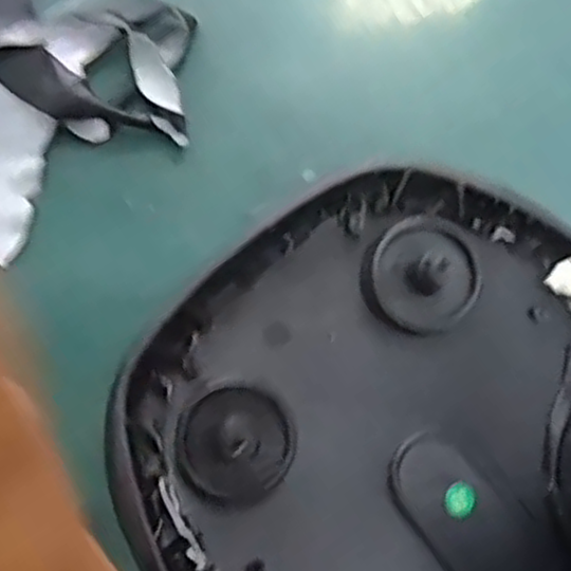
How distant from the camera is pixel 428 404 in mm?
288

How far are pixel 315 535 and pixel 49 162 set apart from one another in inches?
7.54

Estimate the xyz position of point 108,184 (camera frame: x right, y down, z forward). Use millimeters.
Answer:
(-77, -44, 337)

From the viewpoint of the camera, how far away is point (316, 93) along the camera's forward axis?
356 mm

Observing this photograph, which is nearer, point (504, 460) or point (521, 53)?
point (504, 460)

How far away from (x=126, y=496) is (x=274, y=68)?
20.2 centimetres

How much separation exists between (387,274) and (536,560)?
11.6 cm

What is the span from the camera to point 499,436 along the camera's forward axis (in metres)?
0.286

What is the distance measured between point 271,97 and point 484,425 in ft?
0.560

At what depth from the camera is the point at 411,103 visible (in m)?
0.360

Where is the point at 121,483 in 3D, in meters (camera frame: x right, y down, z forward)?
(-0.055, 0.066, 0.261)

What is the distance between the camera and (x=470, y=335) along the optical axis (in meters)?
0.288

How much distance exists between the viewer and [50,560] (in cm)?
19.0

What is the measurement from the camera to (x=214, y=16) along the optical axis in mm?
353

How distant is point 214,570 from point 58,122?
7.68 inches

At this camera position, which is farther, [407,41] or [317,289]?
[407,41]

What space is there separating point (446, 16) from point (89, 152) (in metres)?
0.178

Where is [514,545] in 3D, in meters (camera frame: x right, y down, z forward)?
(0.082, 0.093, 0.284)

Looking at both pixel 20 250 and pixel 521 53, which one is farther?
pixel 521 53

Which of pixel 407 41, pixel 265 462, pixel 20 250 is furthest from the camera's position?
pixel 407 41

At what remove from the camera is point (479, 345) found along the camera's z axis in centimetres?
28.8

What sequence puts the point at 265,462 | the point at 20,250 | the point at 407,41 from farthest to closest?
1. the point at 407,41
2. the point at 20,250
3. the point at 265,462

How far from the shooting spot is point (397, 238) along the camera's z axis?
284mm
